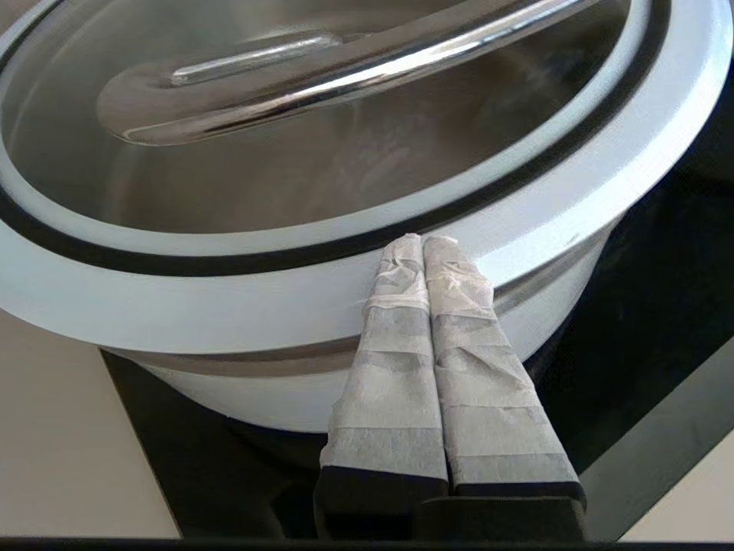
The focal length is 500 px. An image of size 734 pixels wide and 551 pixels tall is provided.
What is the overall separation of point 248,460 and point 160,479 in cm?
4.8

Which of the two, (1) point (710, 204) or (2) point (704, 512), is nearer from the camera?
(2) point (704, 512)

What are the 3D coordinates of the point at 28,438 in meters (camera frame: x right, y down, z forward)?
(-0.194, 0.094, 0.286)

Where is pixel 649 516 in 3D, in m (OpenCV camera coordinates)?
(0.131, 0.112, 0.224)

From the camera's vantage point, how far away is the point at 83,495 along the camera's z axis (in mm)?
265

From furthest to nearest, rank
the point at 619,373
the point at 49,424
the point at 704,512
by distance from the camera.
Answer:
the point at 49,424
the point at 619,373
the point at 704,512

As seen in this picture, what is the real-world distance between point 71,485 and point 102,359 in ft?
0.24

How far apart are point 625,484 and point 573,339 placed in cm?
7.6

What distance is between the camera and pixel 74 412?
29.1cm

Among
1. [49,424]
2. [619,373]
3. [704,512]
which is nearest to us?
[704,512]

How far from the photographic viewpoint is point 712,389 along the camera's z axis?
247mm

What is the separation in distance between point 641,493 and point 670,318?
0.317 ft

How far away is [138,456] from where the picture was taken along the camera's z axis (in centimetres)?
27.2

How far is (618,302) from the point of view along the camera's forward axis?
0.28 meters

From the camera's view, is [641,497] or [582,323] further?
[582,323]

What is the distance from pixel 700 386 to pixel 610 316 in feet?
0.18

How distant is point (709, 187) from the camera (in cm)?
30.5

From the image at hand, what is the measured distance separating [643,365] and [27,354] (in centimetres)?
36.5

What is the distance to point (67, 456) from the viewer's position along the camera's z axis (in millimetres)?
278

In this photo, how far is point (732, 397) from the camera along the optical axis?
0.24m

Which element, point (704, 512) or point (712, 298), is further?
point (712, 298)

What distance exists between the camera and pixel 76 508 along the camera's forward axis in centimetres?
26.2

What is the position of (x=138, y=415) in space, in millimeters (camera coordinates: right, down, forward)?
(-129, 80, 283)
